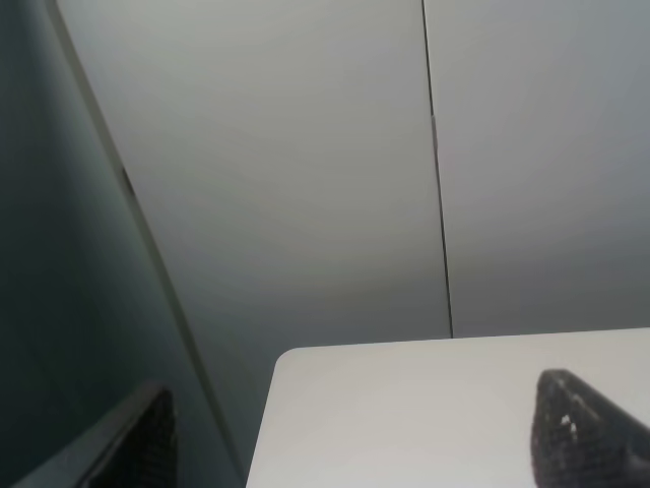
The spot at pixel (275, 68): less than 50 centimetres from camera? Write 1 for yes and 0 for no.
0
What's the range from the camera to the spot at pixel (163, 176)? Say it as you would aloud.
Eighty-five centimetres.
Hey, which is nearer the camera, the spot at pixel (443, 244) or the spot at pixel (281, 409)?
The spot at pixel (281, 409).
